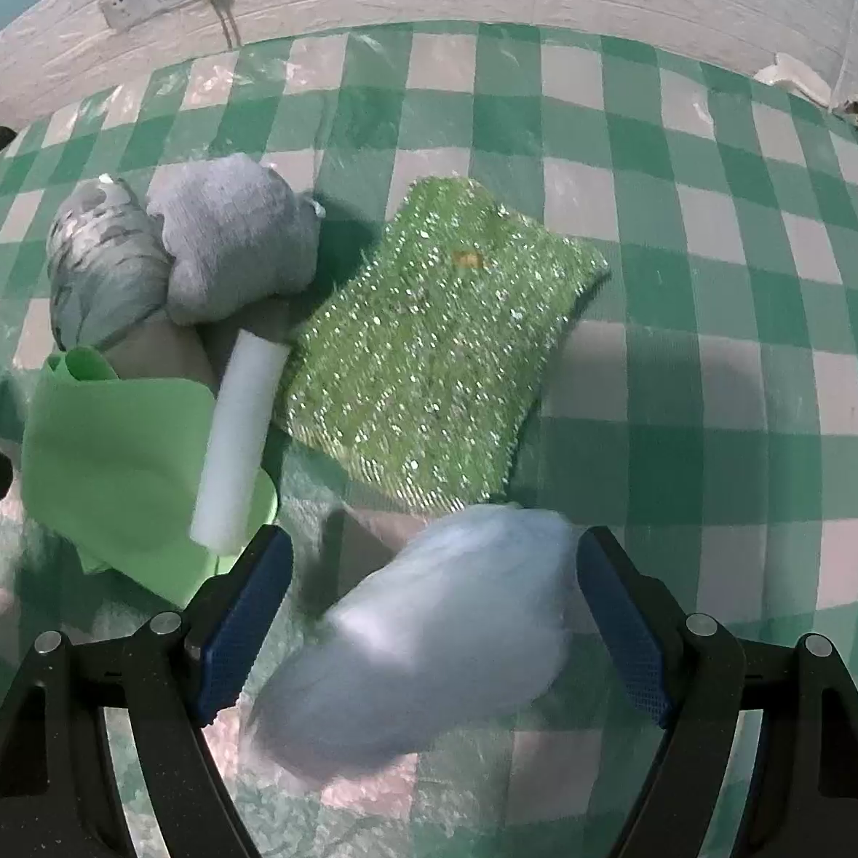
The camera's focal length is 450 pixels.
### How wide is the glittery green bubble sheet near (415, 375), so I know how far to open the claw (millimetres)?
72 millimetres

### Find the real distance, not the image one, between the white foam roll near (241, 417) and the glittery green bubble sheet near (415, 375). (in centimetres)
5.5 centimetres

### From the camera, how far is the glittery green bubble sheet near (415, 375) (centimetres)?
13.5 centimetres

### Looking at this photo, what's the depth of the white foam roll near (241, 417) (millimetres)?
127 millimetres

